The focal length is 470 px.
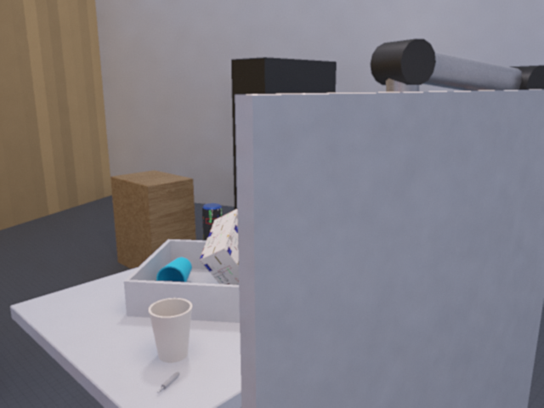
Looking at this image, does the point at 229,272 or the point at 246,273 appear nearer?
the point at 246,273

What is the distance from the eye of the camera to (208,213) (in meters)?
1.24

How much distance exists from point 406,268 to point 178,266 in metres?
0.57

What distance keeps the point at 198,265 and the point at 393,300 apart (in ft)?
2.19

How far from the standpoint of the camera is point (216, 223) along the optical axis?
1.05 meters

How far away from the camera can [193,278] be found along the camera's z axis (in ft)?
3.63

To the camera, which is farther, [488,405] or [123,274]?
[123,274]

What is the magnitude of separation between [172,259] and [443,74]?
78.5cm

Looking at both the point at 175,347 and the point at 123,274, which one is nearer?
the point at 175,347

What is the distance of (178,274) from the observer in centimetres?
109.1

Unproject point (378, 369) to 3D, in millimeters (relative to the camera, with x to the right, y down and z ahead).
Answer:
(134, 207, 587)

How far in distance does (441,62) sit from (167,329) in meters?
0.83

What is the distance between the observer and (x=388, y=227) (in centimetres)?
54.3

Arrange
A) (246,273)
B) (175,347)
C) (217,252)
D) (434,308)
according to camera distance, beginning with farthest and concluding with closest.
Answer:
(217,252) → (175,347) → (434,308) → (246,273)

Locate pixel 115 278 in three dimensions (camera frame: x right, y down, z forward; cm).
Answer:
(-37.4, 17.7, 111.6)

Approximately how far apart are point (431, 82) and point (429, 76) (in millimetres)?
49

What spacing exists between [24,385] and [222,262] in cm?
150.8

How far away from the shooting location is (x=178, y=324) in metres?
0.75

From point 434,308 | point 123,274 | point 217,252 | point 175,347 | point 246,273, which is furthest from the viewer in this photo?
point 123,274

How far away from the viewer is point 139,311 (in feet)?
3.03

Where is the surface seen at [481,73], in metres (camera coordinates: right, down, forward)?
(0.504, -0.314, 1.125)

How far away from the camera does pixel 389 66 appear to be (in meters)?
1.04

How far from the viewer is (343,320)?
50.8 cm
